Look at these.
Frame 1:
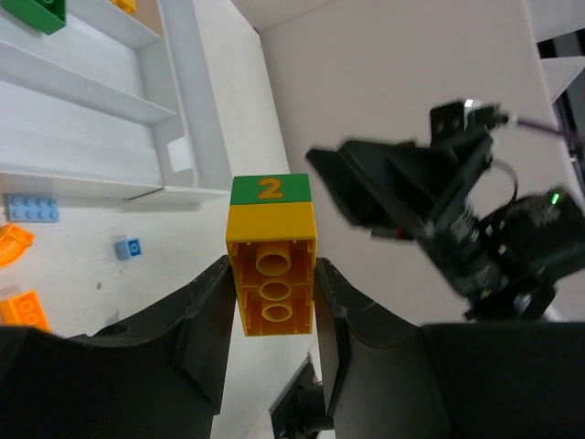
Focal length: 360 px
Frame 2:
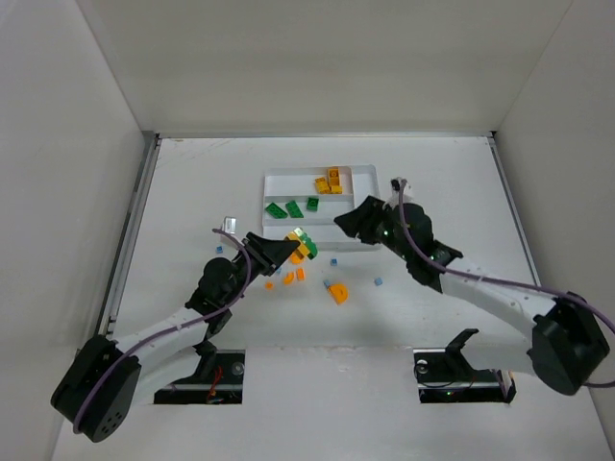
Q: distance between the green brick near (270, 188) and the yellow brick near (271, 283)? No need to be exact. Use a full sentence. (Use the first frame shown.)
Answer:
The 3D distance between the green brick near (270, 188) and the yellow brick near (271, 283) comes to 4 cm.
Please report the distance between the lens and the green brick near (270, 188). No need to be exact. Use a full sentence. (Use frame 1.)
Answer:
The green brick near (270, 188) has a depth from the camera of 14 cm.
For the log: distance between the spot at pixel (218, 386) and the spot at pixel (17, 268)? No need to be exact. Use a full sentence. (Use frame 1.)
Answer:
The Euclidean distance from the spot at pixel (218, 386) to the spot at pixel (17, 268) measures 18 cm.
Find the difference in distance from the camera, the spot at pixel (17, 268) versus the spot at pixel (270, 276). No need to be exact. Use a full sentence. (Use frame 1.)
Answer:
Subtracting the depth of the spot at pixel (270, 276) from that of the spot at pixel (17, 268) gives 7 cm.
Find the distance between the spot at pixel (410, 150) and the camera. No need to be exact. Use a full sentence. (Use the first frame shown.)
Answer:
Looking through the camera, the spot at pixel (410, 150) is about 27 cm away.
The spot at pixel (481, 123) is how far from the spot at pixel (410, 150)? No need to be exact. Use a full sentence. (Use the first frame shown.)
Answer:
In the real scene, the spot at pixel (410, 150) and the spot at pixel (481, 123) are separated by 10 cm, point to point.
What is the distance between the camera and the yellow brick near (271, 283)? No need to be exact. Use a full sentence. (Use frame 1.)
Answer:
Seen from the camera, the yellow brick near (271, 283) lies at a depth of 15 cm.
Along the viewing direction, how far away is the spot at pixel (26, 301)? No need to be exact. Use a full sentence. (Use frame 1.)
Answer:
Measured from the camera, the spot at pixel (26, 301) is 20 cm away.
